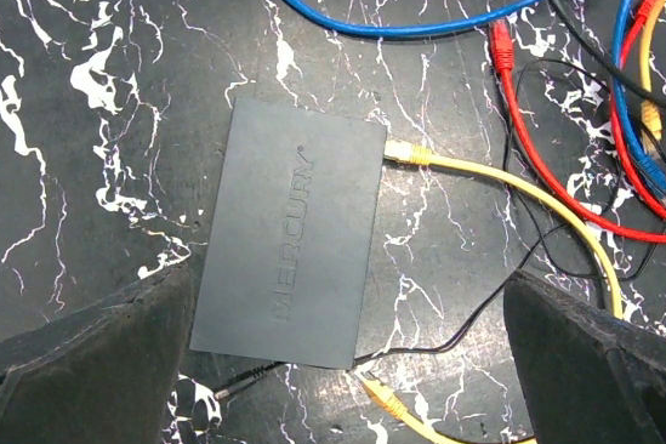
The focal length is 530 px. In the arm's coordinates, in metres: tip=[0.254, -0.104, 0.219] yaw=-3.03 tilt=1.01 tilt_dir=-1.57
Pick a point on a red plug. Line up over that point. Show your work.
Red plug: pixel (501, 41)
Spot straight below the gripper: (299, 276)
Error right in the picture ≈ 0.143 m
Error up in the picture ≈ 0.168 m
Picture right, in the arm's axes = (cos(yaw), sin(yaw)) = (cos(-3.03), sin(-3.03)) = (-0.994, -0.111)
Picture up, in the arm's axes = (-sin(yaw), cos(yaw)) = (0.111, -0.994)
Move = error right × picture right + error up × picture up = 0.143 × (-0.994, -0.111) + 0.168 × (0.111, -0.994) = (-0.123, -0.183) m
New position = tip + move = (0.254, -0.104) + (-0.123, -0.183) = (0.131, -0.287) m
Length of the move = √((-0.123)² + (-0.183)²) = 0.220 m
Lined up to begin with (within 0.02 m)? 0.220 ≥ 0.02, so no
